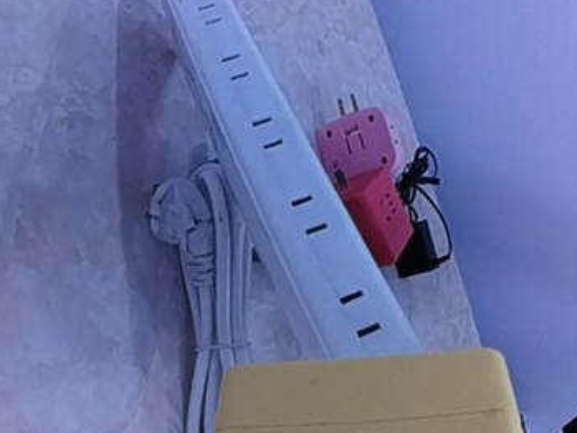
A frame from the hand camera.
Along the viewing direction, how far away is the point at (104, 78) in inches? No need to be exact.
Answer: 12 inches.
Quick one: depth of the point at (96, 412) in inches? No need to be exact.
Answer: 10 inches.
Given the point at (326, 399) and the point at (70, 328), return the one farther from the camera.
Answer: The point at (70, 328).
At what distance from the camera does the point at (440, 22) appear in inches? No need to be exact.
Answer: 29 inches.
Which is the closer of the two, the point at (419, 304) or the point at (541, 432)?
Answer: The point at (419, 304).
